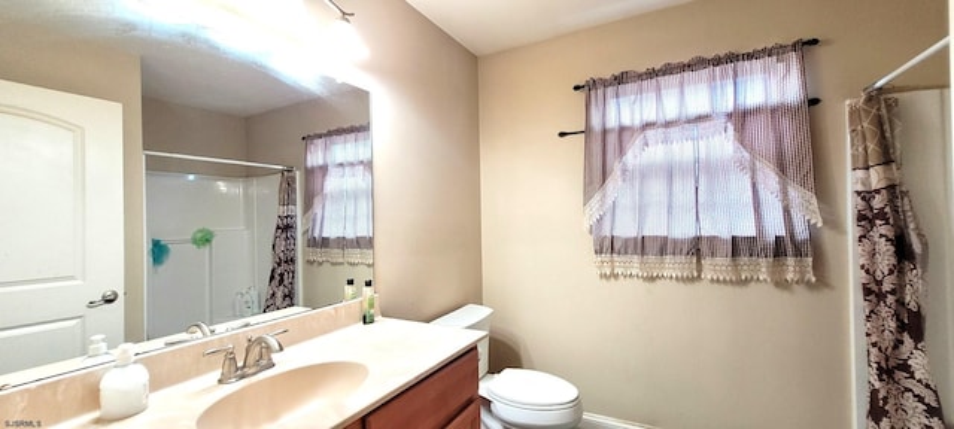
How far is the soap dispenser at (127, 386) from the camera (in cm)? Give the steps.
Endpoints: (124, 343), (124, 419)
Actual size ≈ 16.4 cm
Apparent size = 419 - 343 = 76 px
Focal length ≈ 370 px
Distance = focal length * actual size / apparent size = 370 * 16.4 / 76 = 79.8 cm
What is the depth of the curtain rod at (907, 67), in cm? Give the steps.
Endpoints: (866, 93), (950, 39)
Actual size ≈ 34.3 cm
Apparent size = sqrt((950 - 866)^2 + (93 - 39)^2) = 100 px
Distance = focal length * actual size / apparent size = 370 * 34.3 / 100 = 126.9 cm
